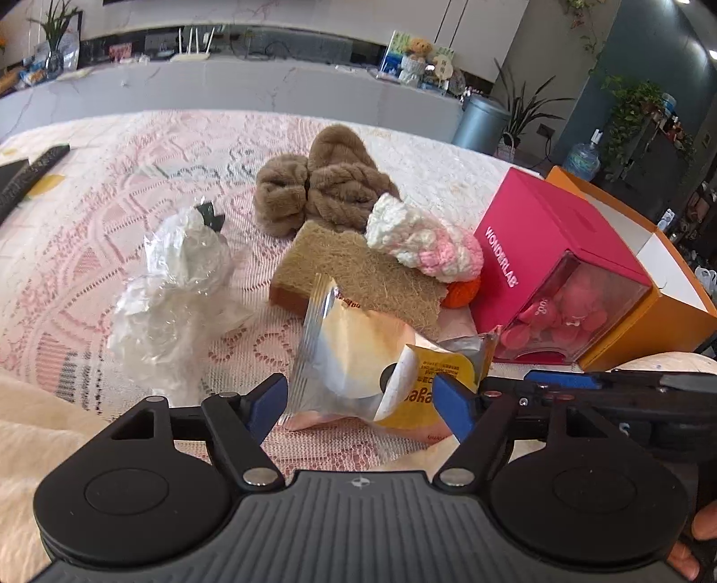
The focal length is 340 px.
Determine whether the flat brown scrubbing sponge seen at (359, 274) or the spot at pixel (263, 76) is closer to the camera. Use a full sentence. Between the flat brown scrubbing sponge seen at (359, 274) and the spot at pixel (263, 76), the one closer to the camera is the flat brown scrubbing sponge seen at (359, 274).
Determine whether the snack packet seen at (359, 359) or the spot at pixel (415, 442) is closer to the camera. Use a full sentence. Between the snack packet seen at (359, 359) and the spot at pixel (415, 442), the one closer to the camera is the snack packet seen at (359, 359).
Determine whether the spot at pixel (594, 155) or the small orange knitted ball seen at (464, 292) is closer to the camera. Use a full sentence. Between the spot at pixel (594, 155) and the small orange knitted ball seen at (464, 292), the one closer to the camera is the small orange knitted ball seen at (464, 292).
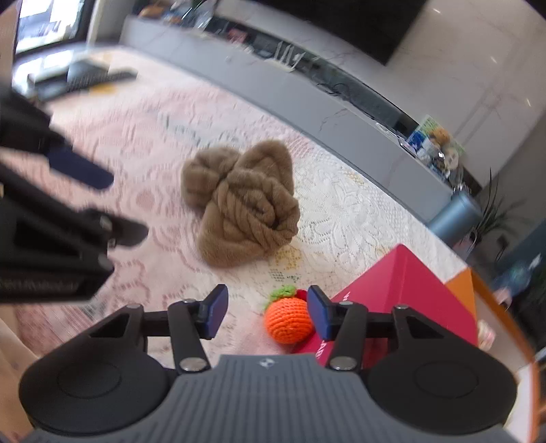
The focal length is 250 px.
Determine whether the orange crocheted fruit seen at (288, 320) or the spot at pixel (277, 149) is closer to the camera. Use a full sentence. Between the orange crocheted fruit seen at (288, 320) and the spot at pixel (277, 149), the one closer to the camera is the orange crocheted fruit seen at (288, 320).
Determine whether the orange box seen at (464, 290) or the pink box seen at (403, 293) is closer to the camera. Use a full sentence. Between the orange box seen at (464, 290) and the pink box seen at (403, 293), the one closer to the camera is the pink box.
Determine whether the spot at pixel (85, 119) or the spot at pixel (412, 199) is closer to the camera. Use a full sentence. Between the spot at pixel (85, 119) and the spot at pixel (412, 199), the one closer to the camera is the spot at pixel (85, 119).
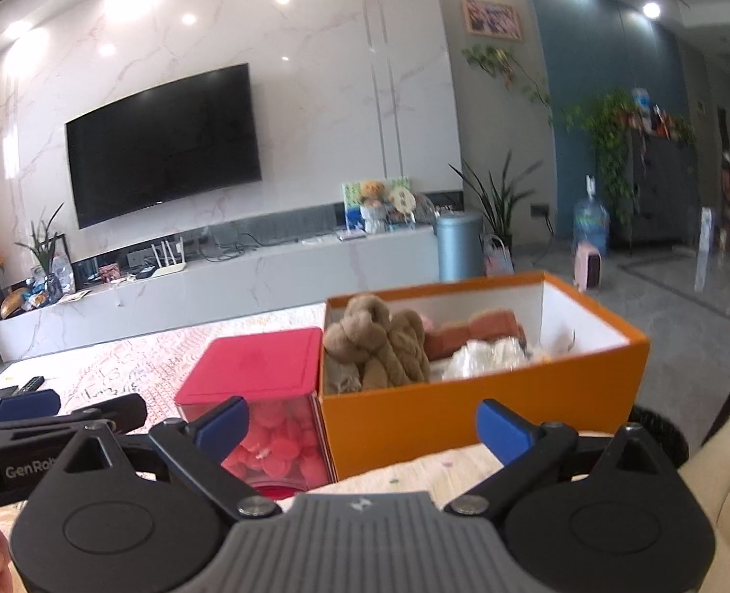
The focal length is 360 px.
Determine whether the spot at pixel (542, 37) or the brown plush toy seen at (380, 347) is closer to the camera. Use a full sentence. Between the spot at pixel (542, 37) and the brown plush toy seen at (380, 347), the one closer to the camera is the brown plush toy seen at (380, 347).
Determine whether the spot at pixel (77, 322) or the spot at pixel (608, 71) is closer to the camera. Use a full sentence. Between the spot at pixel (77, 322) and the spot at pixel (608, 71), the one closer to the camera is the spot at pixel (77, 322).
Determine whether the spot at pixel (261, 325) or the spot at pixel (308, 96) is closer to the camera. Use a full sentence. Between the spot at pixel (261, 325) and the spot at pixel (308, 96), the one closer to the camera is the spot at pixel (261, 325).
